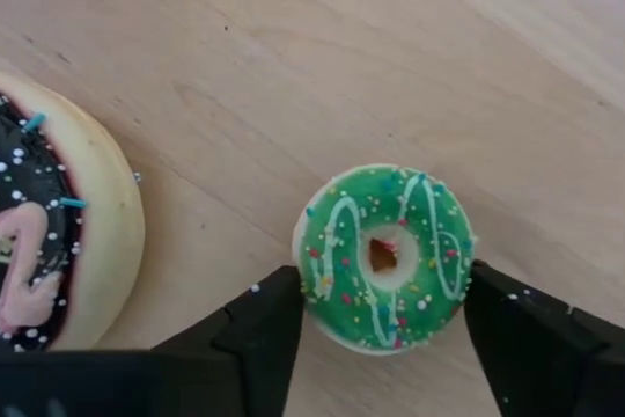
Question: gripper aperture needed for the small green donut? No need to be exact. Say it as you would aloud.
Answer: Two inches.

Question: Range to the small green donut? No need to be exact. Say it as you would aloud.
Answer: Four inches.

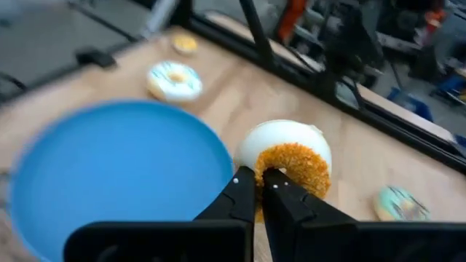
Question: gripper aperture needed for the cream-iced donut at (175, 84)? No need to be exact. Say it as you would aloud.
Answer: Three inches.

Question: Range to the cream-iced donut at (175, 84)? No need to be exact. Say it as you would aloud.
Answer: Fourteen inches.

